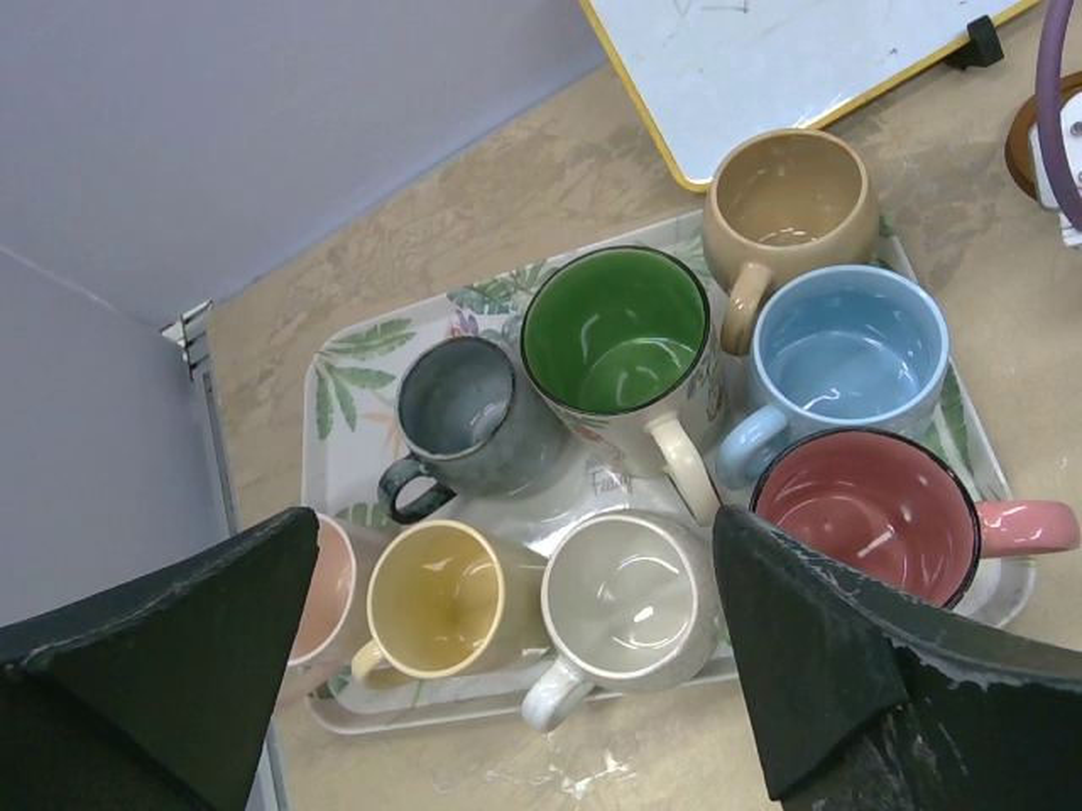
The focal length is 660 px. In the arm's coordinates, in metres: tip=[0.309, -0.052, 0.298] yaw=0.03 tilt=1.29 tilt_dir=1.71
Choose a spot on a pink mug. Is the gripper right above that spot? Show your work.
Pink mug: at (333, 585)
Where the gripper would land: (695, 642)
Gap right in the picture ≈ -0.228 m
Gap up in the picture ≈ 0.040 m
Picture right, in the arm's axes = (cos(yaw), sin(yaw)) = (cos(0.03), sin(0.03)) = (1.000, 0.030)
Picture up, in the arm's axes = (-sin(yaw), cos(yaw)) = (-0.030, 1.000)
Move = gap right × picture right + gap up × picture up = -0.228 × (1.000, 0.030) + 0.040 × (-0.030, 1.000) = (-0.229, 0.033) m
Target = tip + move = (0.309, -0.052) + (-0.229, 0.033) = (0.080, -0.019) m
Length of the move = √((-0.229)² + 0.033²) = 0.231 m
Lined up (within 0.02 m)? 0.231 ≥ 0.02, so no
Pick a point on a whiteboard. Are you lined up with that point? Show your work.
Whiteboard: at (761, 51)
Where the gripper would land: (695, 642)
Gap right in the picture ≈ 0.093 m
Gap up in the picture ≈ 0.376 m
Picture right, in the arm's axes = (cos(yaw), sin(yaw)) = (cos(0.03), sin(0.03)) = (1.000, 0.030)
Picture up, in the arm's axes = (-sin(yaw), cos(yaw)) = (-0.030, 1.000)
Move = gap right × picture right + gap up × picture up = 0.093 × (1.000, 0.030) + 0.376 × (-0.030, 1.000) = (0.082, 0.379) m
Target = tip + move = (0.309, -0.052) + (0.082, 0.379) = (0.391, 0.327) m
Length of the move = √(0.082² + 0.379²) = 0.388 m
Lined up (within 0.02 m)? 0.388 ≥ 0.02, so no
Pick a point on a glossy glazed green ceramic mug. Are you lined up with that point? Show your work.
Glossy glazed green ceramic mug: at (616, 340)
Where the gripper would land: (695, 642)
Gap right in the picture ≈ -0.026 m
Gap up in the picture ≈ 0.181 m
Picture right, in the arm's axes = (cos(yaw), sin(yaw)) = (cos(0.03), sin(0.03)) = (1.000, 0.030)
Picture up, in the arm's axes = (-sin(yaw), cos(yaw)) = (-0.030, 1.000)
Move = gap right × picture right + gap up × picture up = -0.026 × (1.000, 0.030) + 0.181 × (-0.030, 1.000) = (-0.031, 0.180) m
Target = tip + move = (0.309, -0.052) + (-0.031, 0.180) = (0.278, 0.128) m
Length of the move = √((-0.031)² + 0.180²) = 0.183 m
Lined up (within 0.02 m)? 0.183 ≥ 0.02, so no
